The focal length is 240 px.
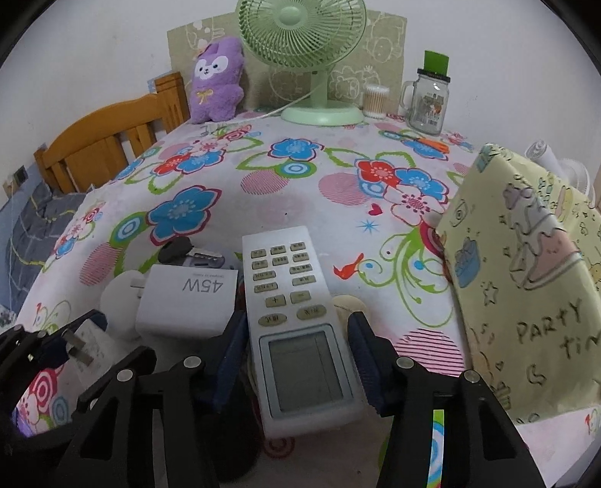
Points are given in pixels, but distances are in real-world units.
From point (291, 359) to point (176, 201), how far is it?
218 mm

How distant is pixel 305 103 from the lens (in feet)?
1.45

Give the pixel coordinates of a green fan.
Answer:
(304, 53)

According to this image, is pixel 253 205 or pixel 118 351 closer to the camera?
pixel 118 351

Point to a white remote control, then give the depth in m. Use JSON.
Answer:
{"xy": [296, 324], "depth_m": 0.107}

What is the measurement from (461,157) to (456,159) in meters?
0.03

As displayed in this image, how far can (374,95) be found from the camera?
420 mm

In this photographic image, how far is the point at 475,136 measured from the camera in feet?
1.61

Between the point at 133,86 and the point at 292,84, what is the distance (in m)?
0.48

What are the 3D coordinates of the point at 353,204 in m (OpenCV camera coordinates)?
(0.050, -0.038, 0.219)

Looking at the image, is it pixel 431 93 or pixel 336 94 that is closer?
pixel 431 93

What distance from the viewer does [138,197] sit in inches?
9.88

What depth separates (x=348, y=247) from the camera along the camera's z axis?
0.18 metres

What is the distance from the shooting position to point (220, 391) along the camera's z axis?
0.212 feet

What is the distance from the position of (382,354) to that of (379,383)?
1.4cm

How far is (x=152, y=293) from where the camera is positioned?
0.11 m

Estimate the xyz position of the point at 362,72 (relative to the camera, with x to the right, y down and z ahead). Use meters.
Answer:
(0.149, -0.417, 0.445)

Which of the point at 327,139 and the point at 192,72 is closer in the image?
the point at 327,139

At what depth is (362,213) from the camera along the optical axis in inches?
8.25
